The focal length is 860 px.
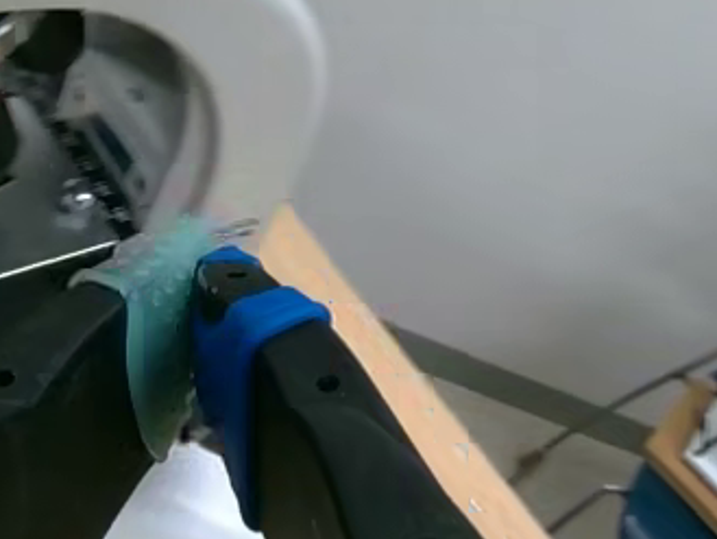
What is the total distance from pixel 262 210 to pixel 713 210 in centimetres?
118.7

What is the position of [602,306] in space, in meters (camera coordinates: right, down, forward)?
(0.397, 0.061, 1.447)

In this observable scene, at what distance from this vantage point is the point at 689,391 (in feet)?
3.776

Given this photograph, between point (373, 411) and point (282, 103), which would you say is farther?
point (282, 103)

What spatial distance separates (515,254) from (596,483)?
0.469m

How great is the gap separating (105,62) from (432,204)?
3.533ft

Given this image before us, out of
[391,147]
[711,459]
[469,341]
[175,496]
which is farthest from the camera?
[469,341]

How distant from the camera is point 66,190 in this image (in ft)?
0.739

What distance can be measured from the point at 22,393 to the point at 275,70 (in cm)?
13.6

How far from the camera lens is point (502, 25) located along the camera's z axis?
1092 mm

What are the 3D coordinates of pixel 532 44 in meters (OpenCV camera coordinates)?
(0.220, -0.287, 1.114)

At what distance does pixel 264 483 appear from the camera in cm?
10.2

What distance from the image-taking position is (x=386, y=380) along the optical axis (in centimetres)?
50.2

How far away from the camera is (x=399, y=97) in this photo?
1157 mm

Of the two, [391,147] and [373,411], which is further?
[391,147]

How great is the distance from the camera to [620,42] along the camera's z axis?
1120 mm

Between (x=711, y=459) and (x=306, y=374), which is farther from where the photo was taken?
(x=711, y=459)

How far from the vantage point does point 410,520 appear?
0.233ft

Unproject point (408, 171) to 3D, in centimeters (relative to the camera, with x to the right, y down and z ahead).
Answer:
(7.0, -14.2, 125.3)

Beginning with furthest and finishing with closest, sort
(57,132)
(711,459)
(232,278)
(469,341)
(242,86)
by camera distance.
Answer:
1. (469,341)
2. (711,459)
3. (57,132)
4. (242,86)
5. (232,278)

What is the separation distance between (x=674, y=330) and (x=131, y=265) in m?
1.475

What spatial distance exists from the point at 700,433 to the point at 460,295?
1.531 feet

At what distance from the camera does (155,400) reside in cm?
11.7
